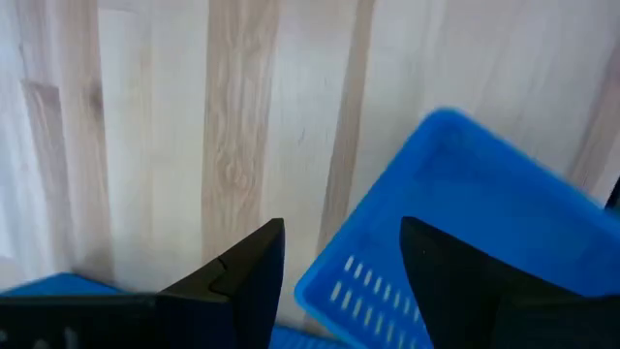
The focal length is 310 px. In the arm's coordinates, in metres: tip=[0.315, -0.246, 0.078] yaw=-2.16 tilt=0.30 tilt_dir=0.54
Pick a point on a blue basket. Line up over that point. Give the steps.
Blue basket: at (484, 234)
Where the gripper would land: (367, 179)
Error right in the image ≈ 0.067 m
Error up in the image ≈ -0.028 m
Image right, in the arm's axes = (cos(yaw), sin(yaw)) = (cos(-2.16), sin(-2.16)) = (-0.556, -0.831)
Image up, in the arm's axes = (-sin(yaw), cos(yaw)) = (0.831, -0.556)
Move = error right × image right + error up × image up = 0.067 × (-0.556, -0.831) + (-0.028) × (0.831, -0.556) = (-0.061, -0.040) m
New position = tip + move = (0.315, -0.246) + (-0.061, -0.040) = (0.254, -0.286) m
Distance to move = √((-0.061)² + (-0.040)²) = 0.073 m
Lined up before moving (within 0.02 m)? 0.073 ≥ 0.02, so no
